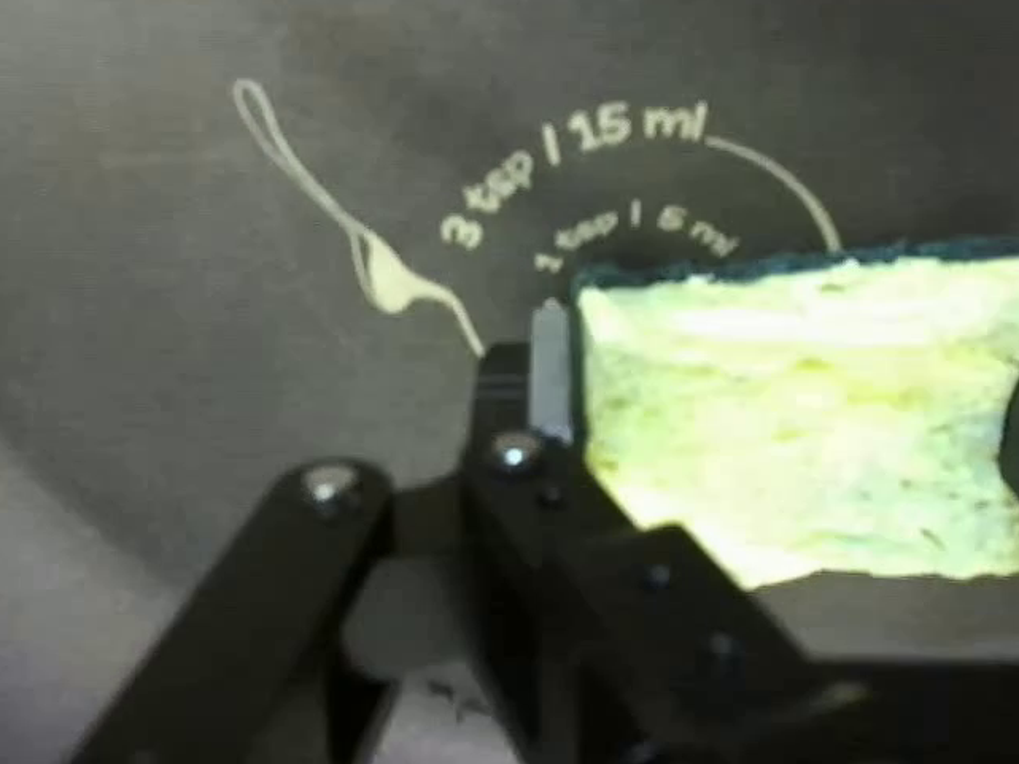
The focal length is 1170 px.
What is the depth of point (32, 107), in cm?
15.9
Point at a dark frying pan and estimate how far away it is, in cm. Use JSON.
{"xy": [154, 18], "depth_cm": 15.1}
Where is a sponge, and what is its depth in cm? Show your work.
Pixel: (797, 378)
Edges: (812, 257), (833, 571)
Size in the image = √((833 − 812)² + (571 − 257)²) = 315 px
True size ≈ 4.5 cm
Distance = focal length × true size ÷ size in the image = 1170 × 4.5 ÷ 315 = 16.7 cm
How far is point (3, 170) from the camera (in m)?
0.166
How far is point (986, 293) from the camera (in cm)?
15.2
